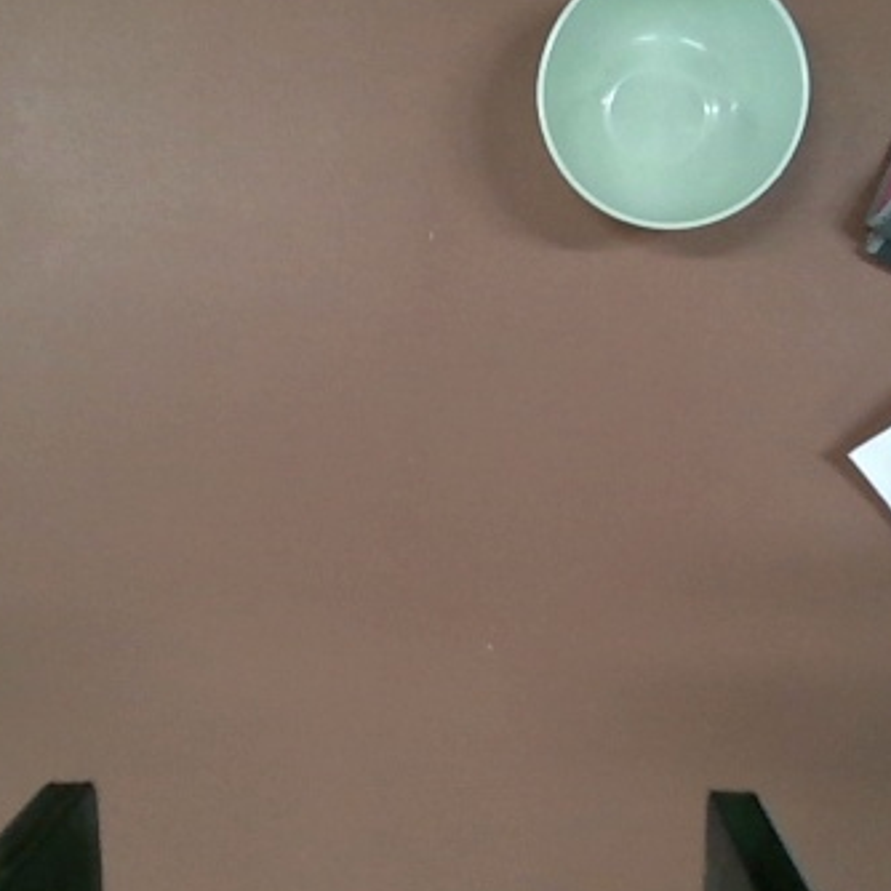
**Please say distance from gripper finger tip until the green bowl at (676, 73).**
Something like 42.1 cm.

